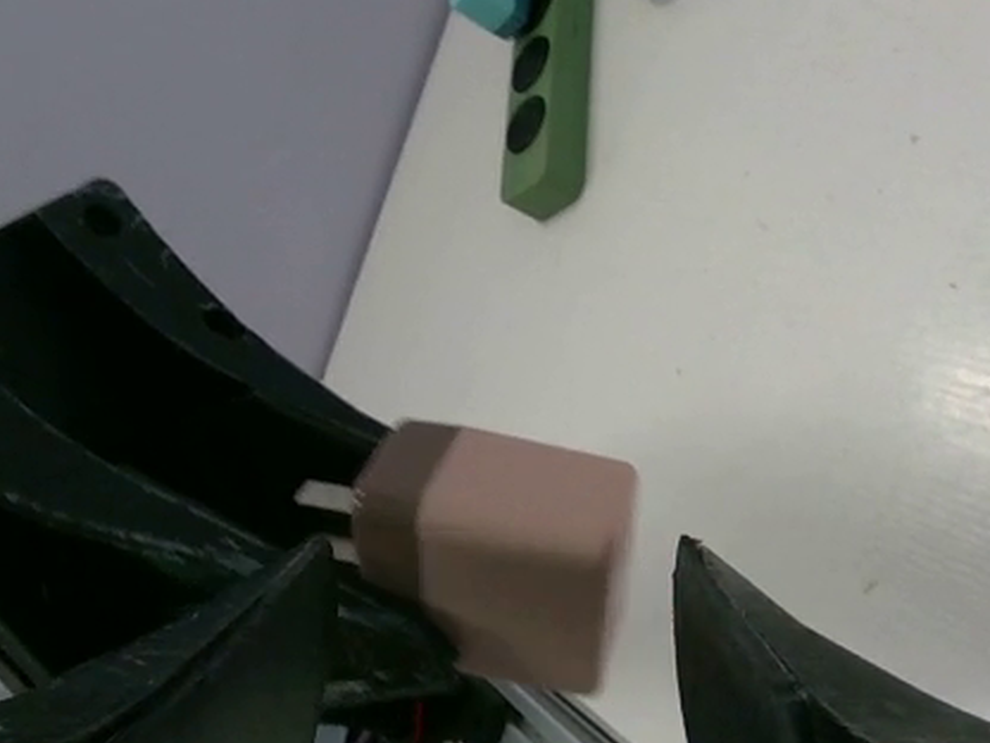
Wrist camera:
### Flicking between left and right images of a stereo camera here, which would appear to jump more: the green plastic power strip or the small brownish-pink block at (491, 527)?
the small brownish-pink block

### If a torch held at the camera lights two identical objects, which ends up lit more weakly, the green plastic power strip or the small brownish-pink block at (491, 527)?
the green plastic power strip

